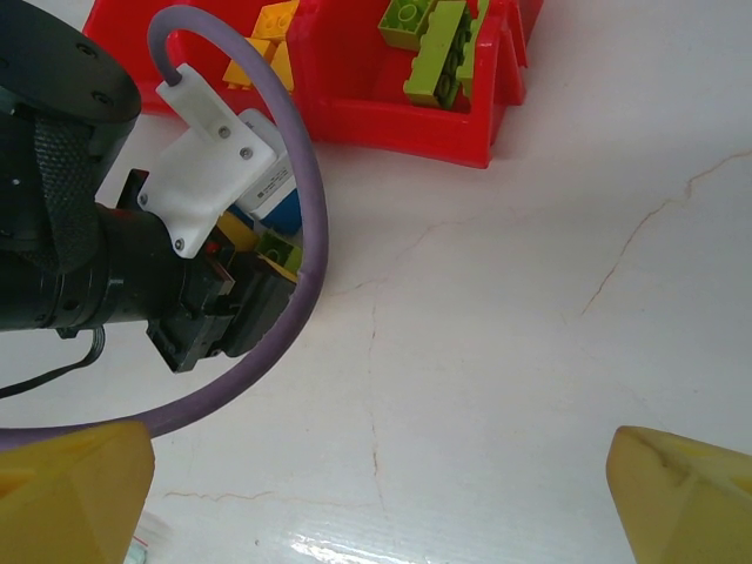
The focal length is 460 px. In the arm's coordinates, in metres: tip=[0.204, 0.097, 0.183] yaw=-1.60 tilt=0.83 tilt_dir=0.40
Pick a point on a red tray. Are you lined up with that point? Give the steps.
Red tray: pixel (348, 75)
Where the gripper would land if it went straight down: (513, 424)
Gap right in the picture ≈ -0.083 m
Gap up in the picture ≈ 0.220 m
Picture right, in the arm's axes = (cos(yaw), sin(yaw)) = (cos(-1.60), sin(-1.60)) = (-0.029, -1.000)
Picture up, in the arm's axes = (-sin(yaw), cos(yaw)) = (1.000, -0.029)
Move = gap right × picture right + gap up × picture up = -0.083 × (-0.029, -1.000) + 0.220 × (1.000, -0.029) = (0.222, 0.077) m
New position = tip + move = (0.204, 0.097) + (0.222, 0.077) = (0.426, 0.174) m
Distance to move = √(0.222² + 0.077²) = 0.235 m
Lined up (within 0.02 m)? 0.235 ≥ 0.02, so no
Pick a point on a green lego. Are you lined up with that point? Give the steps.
Green lego: pixel (431, 85)
Where the gripper would land if it went straight down: (513, 424)
Gap right in the picture ≈ -0.028 m
Gap up in the picture ≈ 0.194 m
Picture right, in the arm's axes = (cos(yaw), sin(yaw)) = (cos(-1.60), sin(-1.60)) = (-0.029, -1.000)
Picture up, in the arm's axes = (-sin(yaw), cos(yaw)) = (1.000, -0.029)
Move = gap right × picture right + gap up × picture up = -0.028 × (-0.029, -1.000) + 0.194 × (1.000, -0.029) = (0.195, 0.022) m
New position = tip + move = (0.204, 0.097) + (0.195, 0.022) = (0.399, 0.119) m
Distance to move = √(0.195² + 0.022²) = 0.196 m
Lined up (within 0.02 m)? 0.196 ≥ 0.02, so no
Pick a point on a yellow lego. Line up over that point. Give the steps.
Yellow lego: pixel (270, 20)
Where the gripper would land if it went straight down: (513, 424)
Gap right in the picture ≈ -0.161 m
Gap up in the picture ≈ 0.306 m
Picture right, in the arm's axes = (cos(yaw), sin(yaw)) = (cos(-1.60), sin(-1.60)) = (-0.029, -1.000)
Picture up, in the arm's axes = (-sin(yaw), cos(yaw)) = (1.000, -0.029)
Move = gap right × picture right + gap up × picture up = -0.161 × (-0.029, -1.000) + 0.306 × (1.000, -0.029) = (0.311, 0.152) m
New position = tip + move = (0.204, 0.097) + (0.311, 0.152) = (0.515, 0.249) m
Distance to move = √(0.311² + 0.152²) = 0.346 m
Lined up before the move (within 0.02 m)? 0.346 ≥ 0.02, so no
